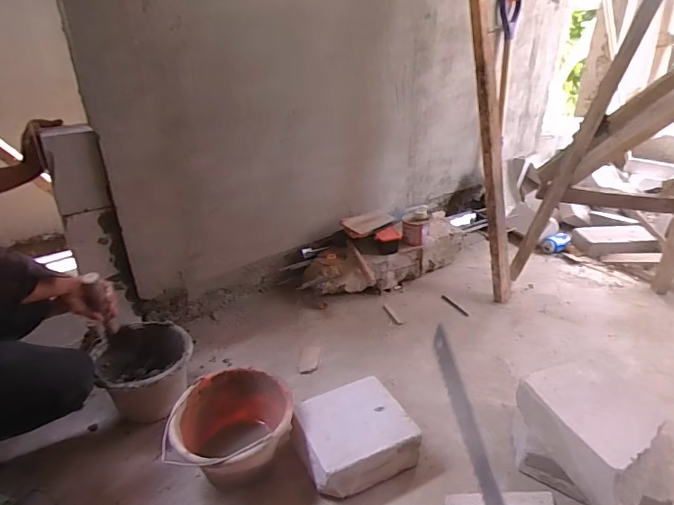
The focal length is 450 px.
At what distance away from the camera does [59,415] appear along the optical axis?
1.015 meters

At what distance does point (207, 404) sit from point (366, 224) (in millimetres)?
797

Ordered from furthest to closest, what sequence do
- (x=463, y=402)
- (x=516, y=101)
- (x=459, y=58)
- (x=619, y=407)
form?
(x=516, y=101) > (x=459, y=58) > (x=619, y=407) > (x=463, y=402)

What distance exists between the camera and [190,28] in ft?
3.841

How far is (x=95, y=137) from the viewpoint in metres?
1.187

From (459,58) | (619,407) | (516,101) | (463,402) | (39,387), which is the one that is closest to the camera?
(463,402)

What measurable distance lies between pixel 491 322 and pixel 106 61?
1289 millimetres

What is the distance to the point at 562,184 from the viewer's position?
4.668ft

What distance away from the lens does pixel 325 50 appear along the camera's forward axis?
135.3 centimetres

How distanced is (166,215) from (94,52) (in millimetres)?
486

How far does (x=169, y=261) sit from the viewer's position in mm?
1442

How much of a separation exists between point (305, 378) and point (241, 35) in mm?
959

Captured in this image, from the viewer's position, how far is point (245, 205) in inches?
56.09

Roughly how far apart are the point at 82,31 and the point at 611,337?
5.482ft

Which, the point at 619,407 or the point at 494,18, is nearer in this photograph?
the point at 619,407

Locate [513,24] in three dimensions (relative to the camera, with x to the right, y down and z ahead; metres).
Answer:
(0.721, -0.929, 1.818)

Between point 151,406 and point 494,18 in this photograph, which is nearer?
point 151,406

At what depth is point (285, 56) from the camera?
4.289 feet

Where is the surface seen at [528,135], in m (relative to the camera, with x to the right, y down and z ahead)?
(0.933, -0.569, 2.176)

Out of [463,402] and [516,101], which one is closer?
[463,402]

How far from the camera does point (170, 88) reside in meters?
1.188

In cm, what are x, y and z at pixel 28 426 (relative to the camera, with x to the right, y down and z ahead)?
(-67.1, 37.9, 97.1)

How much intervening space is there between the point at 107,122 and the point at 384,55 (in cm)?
90.4
